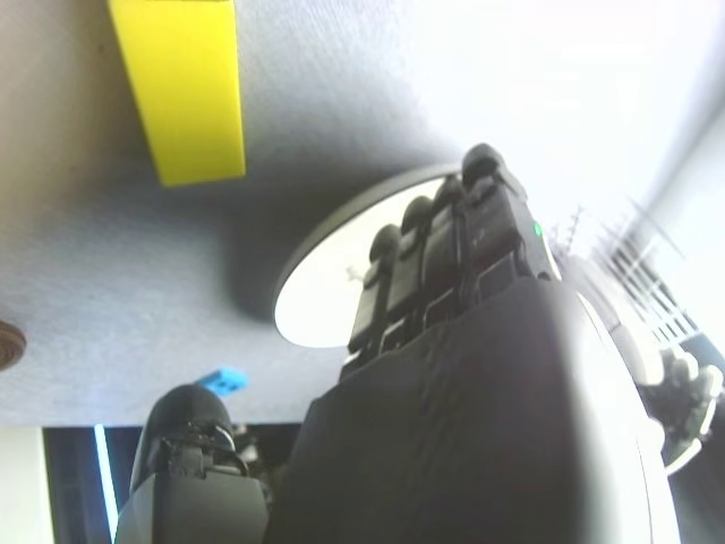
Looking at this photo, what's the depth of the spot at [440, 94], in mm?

I'd say 175 millimetres.

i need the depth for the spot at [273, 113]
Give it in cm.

Around 14.3 centimetres.

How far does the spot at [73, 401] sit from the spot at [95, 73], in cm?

It's about 23.1 centimetres.

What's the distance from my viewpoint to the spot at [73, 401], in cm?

24.4 centimetres from the camera.

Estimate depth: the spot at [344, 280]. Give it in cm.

Roughly 27.2 centimetres.

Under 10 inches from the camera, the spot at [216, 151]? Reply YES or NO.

YES

